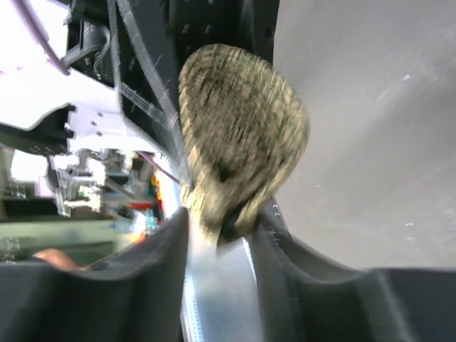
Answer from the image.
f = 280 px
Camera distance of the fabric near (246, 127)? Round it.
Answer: about 5 in
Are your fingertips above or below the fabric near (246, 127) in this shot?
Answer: below
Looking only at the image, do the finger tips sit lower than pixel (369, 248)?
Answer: no
